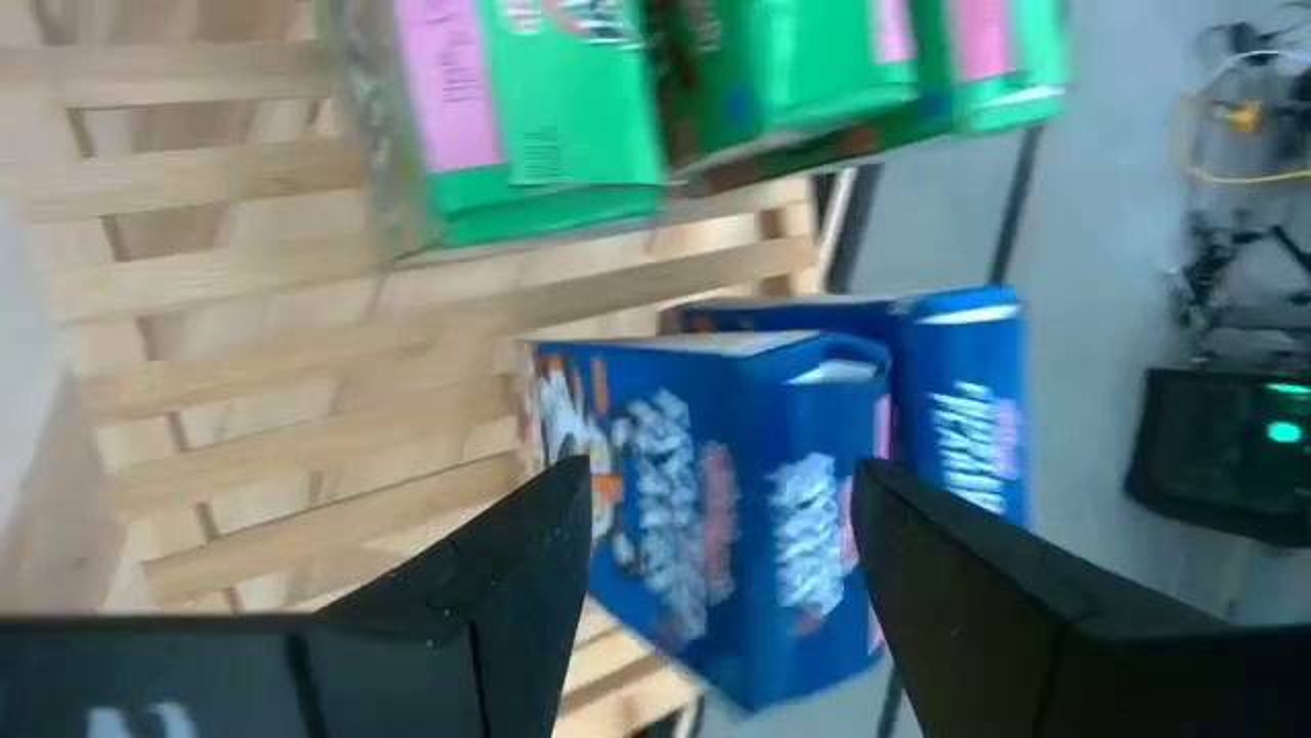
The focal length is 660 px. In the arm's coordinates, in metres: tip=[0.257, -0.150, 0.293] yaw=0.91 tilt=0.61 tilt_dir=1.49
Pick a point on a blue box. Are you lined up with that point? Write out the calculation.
Blue box: at (746, 511)
Spot straight below the gripper: (493, 413)
Offset right in the picture ≈ 0.018 m
Offset up in the picture ≈ -0.010 m
Picture right, in the arm's axes = (cos(yaw), sin(yaw)) = (cos(0.91), sin(0.91)) = (0.614, 0.790)
Picture up, in the arm's axes = (-sin(yaw), cos(yaw)) = (-0.790, 0.614)
Move = offset right × picture right + offset up × picture up = 0.018 × (0.614, 0.790) + (-0.010) × (-0.790, 0.614) = (0.019, 0.008) m
Goal = tip + move = (0.257, -0.150) + (0.019, 0.008) = (0.276, -0.142) m
Distance to move = √(0.019² + 0.008²) = 0.021 m
Lined up (within 0.02 m)? 0.021 ≥ 0.02, so no
